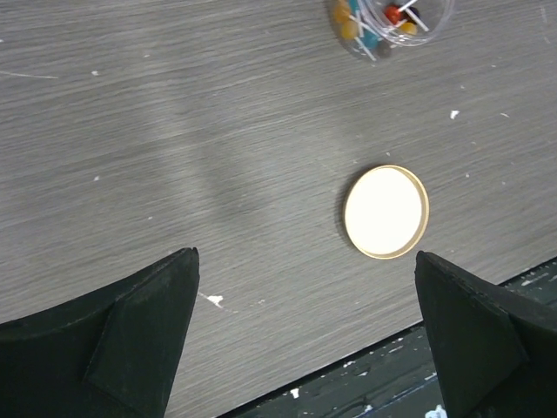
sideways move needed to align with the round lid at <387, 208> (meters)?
Right 0.072 m.
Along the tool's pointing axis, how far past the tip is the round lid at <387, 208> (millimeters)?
144 mm.
